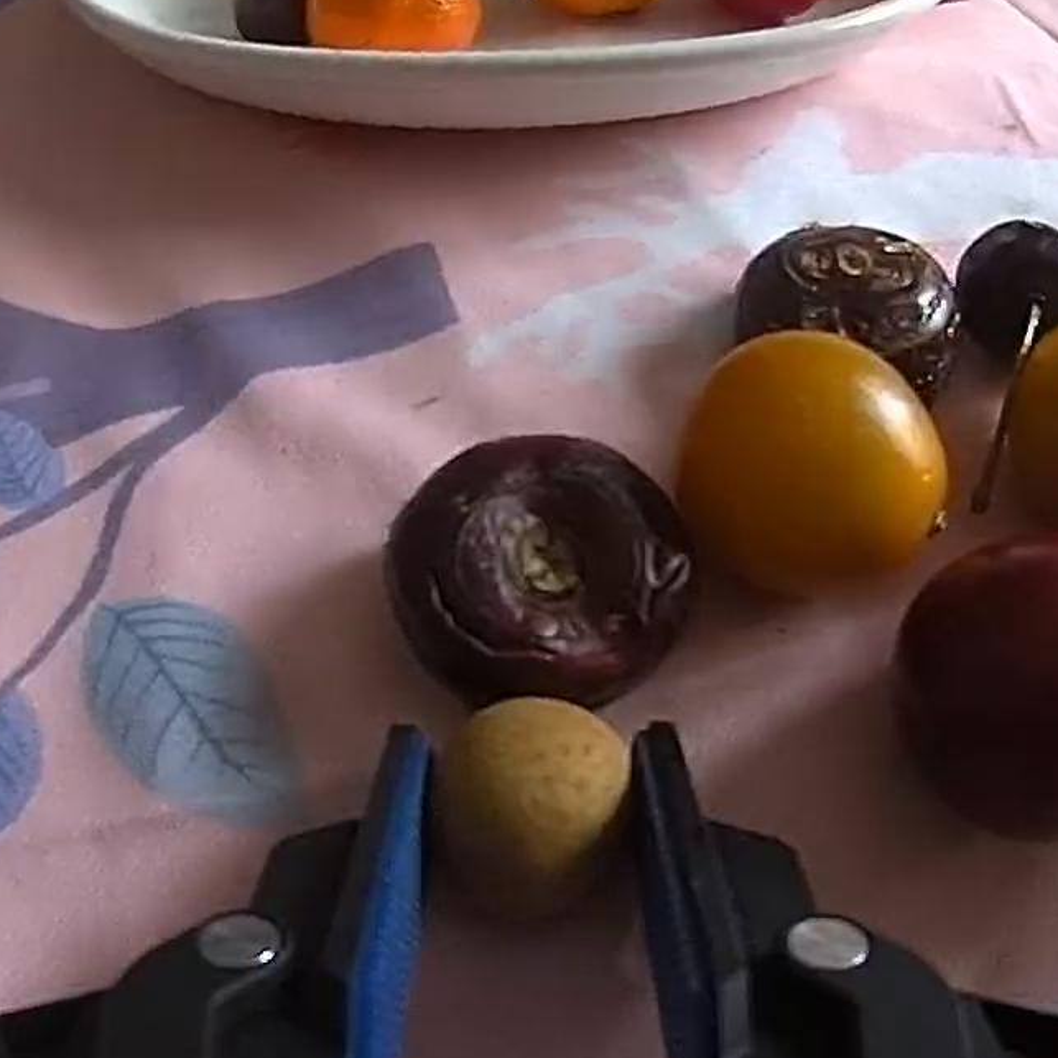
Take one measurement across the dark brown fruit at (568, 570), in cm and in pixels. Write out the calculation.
Real size ≈ 4.0 cm
Opposite edges: (384, 570), (695, 570)
Size in pixels = 695 − 384 = 311 px
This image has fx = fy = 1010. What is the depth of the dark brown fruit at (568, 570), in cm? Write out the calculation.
Distance = focal length × real size / size in pixels = 1010 × 4.0 / 311 = 13.0 cm
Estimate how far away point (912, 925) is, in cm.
11.4
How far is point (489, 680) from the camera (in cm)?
12.5
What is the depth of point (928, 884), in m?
0.117
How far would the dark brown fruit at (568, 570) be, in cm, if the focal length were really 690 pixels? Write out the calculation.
Distance = focal length × real size / size in pixels = 690 × 4.0 / 311 = 8.9 cm
